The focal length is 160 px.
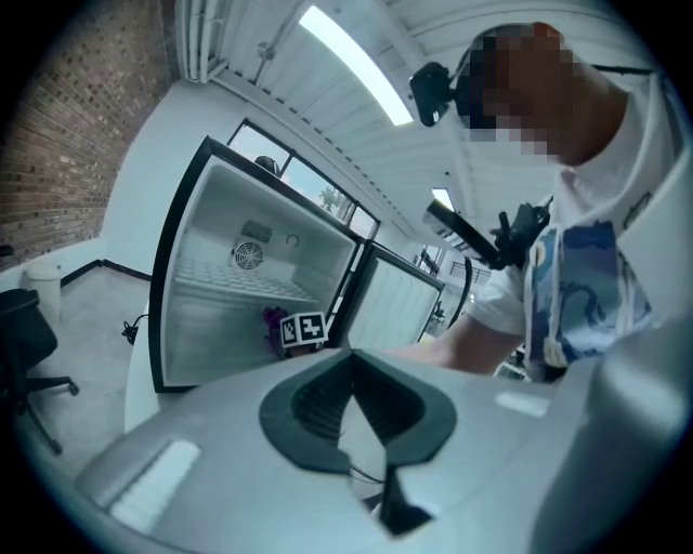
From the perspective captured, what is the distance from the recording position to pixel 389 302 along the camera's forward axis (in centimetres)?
46.2

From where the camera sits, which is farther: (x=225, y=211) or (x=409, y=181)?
(x=409, y=181)

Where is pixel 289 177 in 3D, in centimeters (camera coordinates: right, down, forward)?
(-98.2, -152.6, 237.4)

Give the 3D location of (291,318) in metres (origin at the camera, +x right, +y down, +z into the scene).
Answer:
(-0.122, 0.100, 0.327)

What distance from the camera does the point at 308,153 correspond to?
2.296 m

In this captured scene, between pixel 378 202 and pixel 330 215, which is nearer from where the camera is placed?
pixel 330 215

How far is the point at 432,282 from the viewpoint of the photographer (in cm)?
53.0

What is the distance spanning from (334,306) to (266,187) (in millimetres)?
314

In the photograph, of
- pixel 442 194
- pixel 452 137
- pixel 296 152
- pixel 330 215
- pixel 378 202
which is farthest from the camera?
pixel 378 202

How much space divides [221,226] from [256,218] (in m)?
0.092

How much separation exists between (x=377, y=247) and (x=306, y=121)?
2.661 m

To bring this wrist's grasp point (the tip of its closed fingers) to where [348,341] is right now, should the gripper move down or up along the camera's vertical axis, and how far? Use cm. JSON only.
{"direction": "down", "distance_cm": 13.0}

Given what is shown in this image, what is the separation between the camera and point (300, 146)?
7.143ft

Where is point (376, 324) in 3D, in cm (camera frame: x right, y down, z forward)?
(7.6, 15.2, 45.6)

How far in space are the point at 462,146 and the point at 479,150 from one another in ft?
0.650

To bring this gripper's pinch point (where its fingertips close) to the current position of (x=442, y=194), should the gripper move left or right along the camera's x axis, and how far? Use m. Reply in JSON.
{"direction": "right", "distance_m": 1.164}

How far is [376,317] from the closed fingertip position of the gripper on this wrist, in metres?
0.353

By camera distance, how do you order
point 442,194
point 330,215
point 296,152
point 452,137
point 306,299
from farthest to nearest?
1. point 296,152
2. point 442,194
3. point 452,137
4. point 306,299
5. point 330,215

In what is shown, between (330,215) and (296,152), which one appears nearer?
(330,215)

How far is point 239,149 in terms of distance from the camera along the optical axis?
5.727ft

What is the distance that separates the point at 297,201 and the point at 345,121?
2.295m

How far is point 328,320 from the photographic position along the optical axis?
42.7cm

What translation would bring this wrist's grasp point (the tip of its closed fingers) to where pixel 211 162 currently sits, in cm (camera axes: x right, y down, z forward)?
(-18.6, -19.4, 4.1)

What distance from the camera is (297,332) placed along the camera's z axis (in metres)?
0.309

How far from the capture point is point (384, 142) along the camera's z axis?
1816 mm

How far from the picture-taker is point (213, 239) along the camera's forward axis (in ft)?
1.133

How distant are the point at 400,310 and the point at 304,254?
13.66 inches
